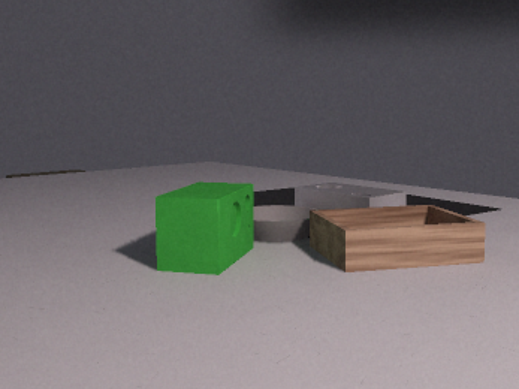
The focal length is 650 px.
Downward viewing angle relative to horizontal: 8°
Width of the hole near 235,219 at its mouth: 2.6cm
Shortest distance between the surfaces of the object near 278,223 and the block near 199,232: 1.0cm
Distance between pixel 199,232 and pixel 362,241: 11.3cm
